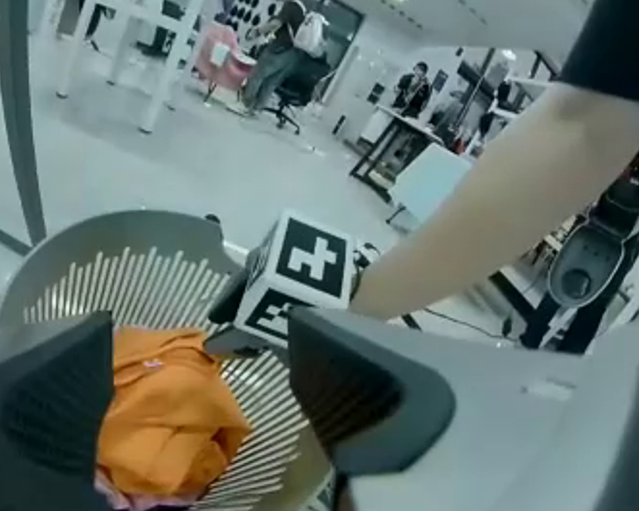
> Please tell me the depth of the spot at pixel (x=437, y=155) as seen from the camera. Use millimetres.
1990 mm
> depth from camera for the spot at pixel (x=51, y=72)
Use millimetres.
994 mm
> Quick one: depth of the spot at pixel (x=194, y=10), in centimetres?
87.6 cm
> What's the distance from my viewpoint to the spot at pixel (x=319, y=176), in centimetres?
231.7 cm
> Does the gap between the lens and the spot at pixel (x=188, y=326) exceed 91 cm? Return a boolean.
false
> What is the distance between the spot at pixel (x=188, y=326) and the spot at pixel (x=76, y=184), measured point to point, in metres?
0.603 m
